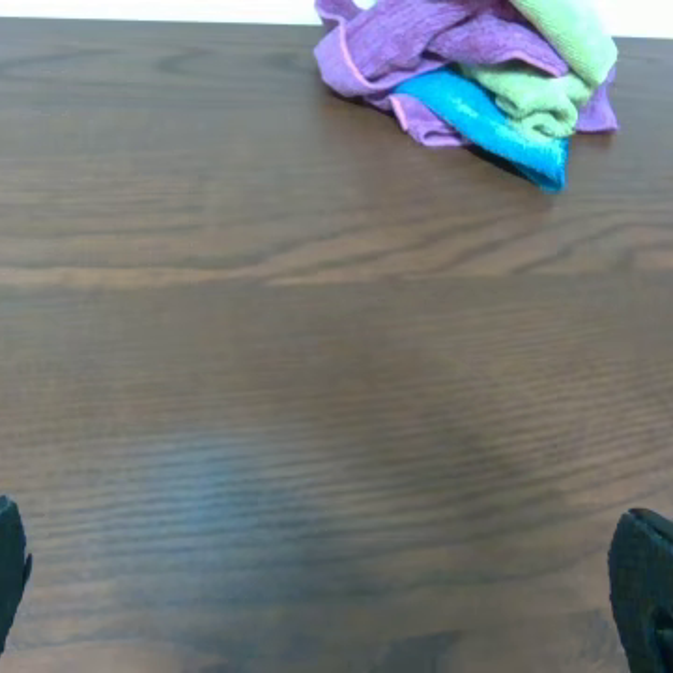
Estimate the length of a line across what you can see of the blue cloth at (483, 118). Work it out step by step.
Real span ≈ 12.4 cm
Edge pixels: (417, 75), (564, 171)
Apparent span = √((564 - 417)² + (171 - 75)²) = 176 px
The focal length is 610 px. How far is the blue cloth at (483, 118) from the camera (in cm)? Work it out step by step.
Distance = focal length · real span / apparent span = 610 · 12.4 / 176 = 43.0 cm
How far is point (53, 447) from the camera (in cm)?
24.8
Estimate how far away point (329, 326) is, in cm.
30.8
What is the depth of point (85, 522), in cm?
22.8
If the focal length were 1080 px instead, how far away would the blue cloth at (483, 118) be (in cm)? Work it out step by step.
Distance = focal length · real span / apparent span = 1080 · 12.4 / 176 = 76.1 cm
